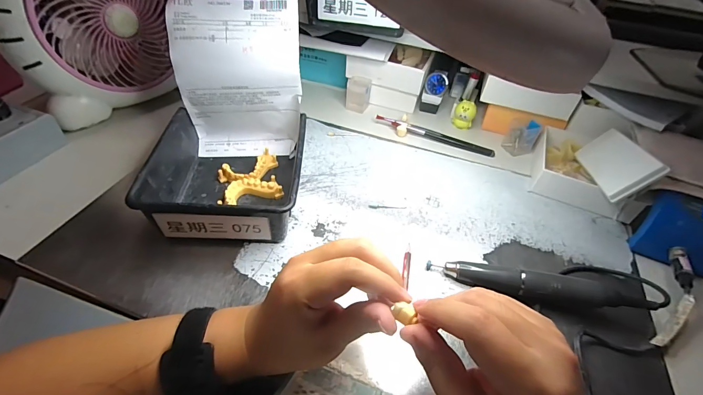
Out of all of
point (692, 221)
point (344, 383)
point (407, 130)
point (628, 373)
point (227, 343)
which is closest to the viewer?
point (227, 343)

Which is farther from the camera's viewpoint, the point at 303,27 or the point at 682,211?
the point at 303,27

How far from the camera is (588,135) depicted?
0.51 m

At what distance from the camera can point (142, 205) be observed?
1.086 feet

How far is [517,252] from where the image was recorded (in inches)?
15.71

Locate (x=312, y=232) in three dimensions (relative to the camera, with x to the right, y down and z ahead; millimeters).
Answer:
(-45, 41, 401)

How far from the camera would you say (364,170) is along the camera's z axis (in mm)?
483

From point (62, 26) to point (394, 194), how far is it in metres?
0.48

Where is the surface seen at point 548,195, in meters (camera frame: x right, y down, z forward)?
(0.265, -0.003, 0.459)

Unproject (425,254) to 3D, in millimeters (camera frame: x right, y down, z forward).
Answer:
(84, 65, 386)

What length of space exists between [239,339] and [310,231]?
168 mm

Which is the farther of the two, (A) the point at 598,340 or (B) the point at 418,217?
(B) the point at 418,217

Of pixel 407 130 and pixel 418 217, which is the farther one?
pixel 407 130

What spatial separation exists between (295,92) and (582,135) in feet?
1.40

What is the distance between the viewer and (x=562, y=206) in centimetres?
45.2

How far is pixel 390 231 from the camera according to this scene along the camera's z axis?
1.334ft

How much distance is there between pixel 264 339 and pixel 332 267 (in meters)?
0.07

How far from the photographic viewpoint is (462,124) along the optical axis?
1.894ft

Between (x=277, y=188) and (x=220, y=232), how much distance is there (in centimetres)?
9.0

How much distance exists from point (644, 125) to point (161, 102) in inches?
28.64

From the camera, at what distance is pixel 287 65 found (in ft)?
1.35

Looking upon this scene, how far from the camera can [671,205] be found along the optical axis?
1.263ft

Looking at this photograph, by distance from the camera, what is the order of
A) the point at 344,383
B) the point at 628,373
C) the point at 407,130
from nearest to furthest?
the point at 344,383 < the point at 628,373 < the point at 407,130
